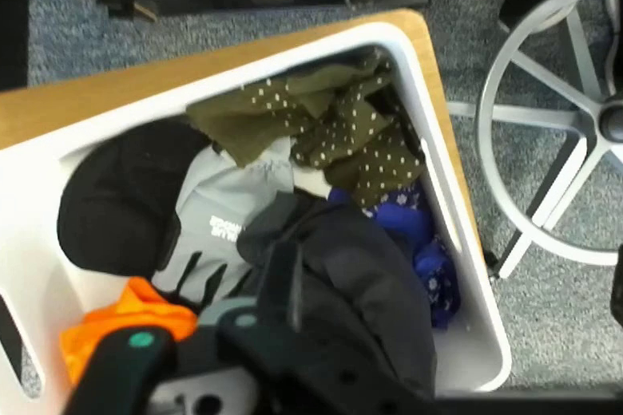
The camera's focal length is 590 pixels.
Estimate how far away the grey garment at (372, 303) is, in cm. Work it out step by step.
Actual size: about 18.8 cm
Edge pixels: (259, 213), (434, 352)
Size in the image = sqrt((434 - 259)^2 + (352 - 213)^2) = 223 px
Depth = focal length * actual size / size in the image = 590 * 18.8 / 223 = 49.7 cm
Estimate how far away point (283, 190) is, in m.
0.52
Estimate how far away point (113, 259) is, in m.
0.55
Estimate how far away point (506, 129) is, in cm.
130.0
